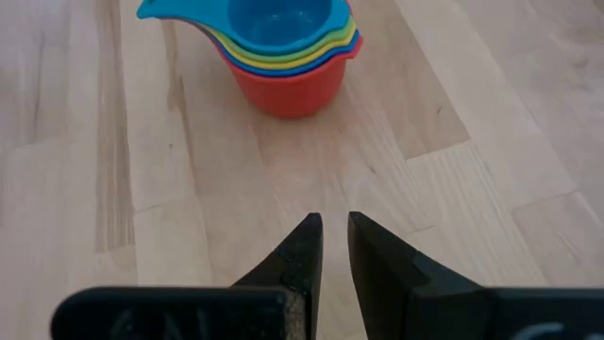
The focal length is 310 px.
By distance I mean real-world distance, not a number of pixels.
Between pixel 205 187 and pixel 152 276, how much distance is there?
0.06m

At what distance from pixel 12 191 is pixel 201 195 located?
0.14 m

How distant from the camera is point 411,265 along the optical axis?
0.07m

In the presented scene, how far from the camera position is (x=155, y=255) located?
197 millimetres

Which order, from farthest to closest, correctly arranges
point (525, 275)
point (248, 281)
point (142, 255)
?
point (142, 255) > point (525, 275) > point (248, 281)

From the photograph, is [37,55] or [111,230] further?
[37,55]

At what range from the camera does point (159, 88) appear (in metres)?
0.24

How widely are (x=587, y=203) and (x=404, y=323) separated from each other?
19.8 cm

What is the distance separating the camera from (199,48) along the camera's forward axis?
253 mm

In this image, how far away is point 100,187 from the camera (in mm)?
217

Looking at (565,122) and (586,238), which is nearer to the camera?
(586,238)

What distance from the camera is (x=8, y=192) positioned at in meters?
0.22

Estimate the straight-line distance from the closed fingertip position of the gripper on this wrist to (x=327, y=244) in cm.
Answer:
8.5

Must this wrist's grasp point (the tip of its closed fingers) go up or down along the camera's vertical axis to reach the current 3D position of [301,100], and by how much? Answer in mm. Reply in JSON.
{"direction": "up", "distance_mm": 65}

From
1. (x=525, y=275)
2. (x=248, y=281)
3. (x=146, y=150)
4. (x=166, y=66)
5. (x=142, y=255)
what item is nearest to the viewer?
(x=248, y=281)

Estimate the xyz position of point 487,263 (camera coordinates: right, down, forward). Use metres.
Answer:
(0.108, 0.053, 0.179)

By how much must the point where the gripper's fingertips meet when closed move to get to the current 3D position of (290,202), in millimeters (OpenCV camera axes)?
(-20, 1, 92)

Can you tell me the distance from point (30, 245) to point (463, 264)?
0.921 feet

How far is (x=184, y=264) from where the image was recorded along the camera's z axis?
0.19m

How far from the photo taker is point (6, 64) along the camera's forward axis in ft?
0.87

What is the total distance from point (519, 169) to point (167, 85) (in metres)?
0.26

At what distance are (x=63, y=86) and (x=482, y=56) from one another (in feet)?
1.10

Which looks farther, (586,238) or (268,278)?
(586,238)

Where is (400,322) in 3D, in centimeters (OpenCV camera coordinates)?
(2.0, 3.0, 6.2)

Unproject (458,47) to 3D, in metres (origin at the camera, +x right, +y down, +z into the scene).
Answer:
(0.118, -0.096, 0.233)

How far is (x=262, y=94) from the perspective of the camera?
7.50 inches

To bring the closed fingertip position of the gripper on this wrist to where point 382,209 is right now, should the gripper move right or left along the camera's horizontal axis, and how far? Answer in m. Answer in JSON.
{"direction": "right", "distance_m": 0.039}
